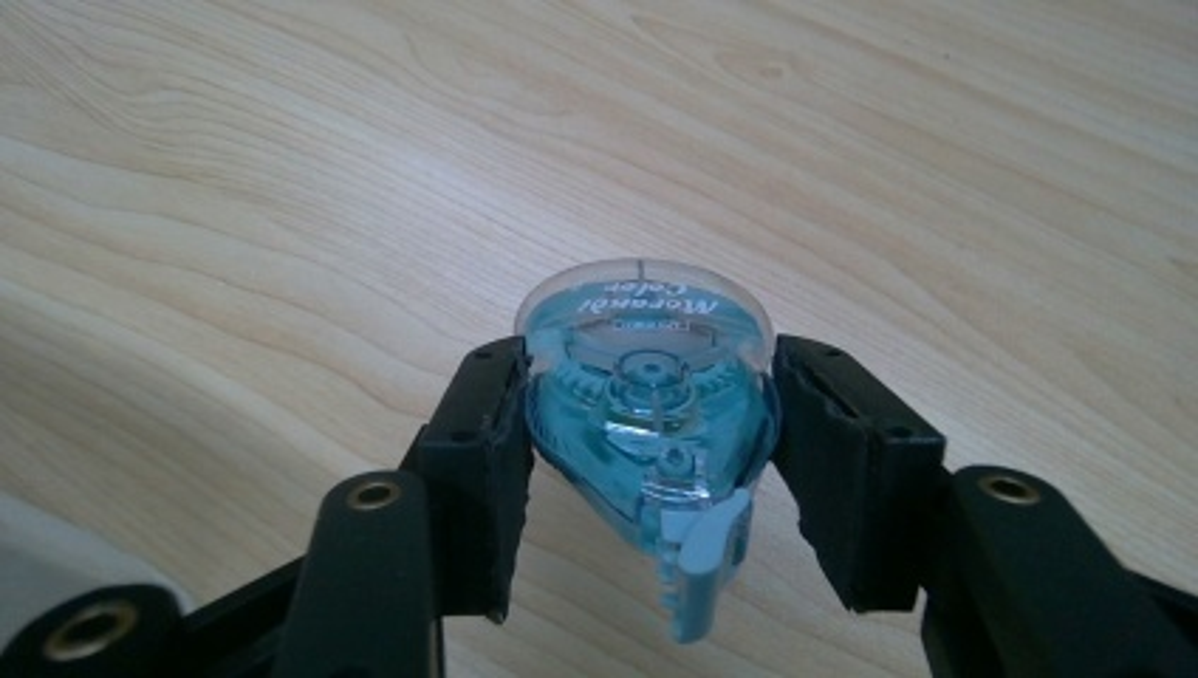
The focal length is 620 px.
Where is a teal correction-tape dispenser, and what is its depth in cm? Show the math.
Position in the image: (645, 331)
Edges: (551, 460), (776, 438)
Span in the image = sqrt((776 - 551)^2 + (460 - 438)^2) = 226 px
True span: about 3.2 cm
Depth = focal length * true span / span in the image = 620 * 3.2 / 226 = 8.8 cm
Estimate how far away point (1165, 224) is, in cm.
22.3
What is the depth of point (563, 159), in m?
0.221
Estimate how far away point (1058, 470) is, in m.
0.182
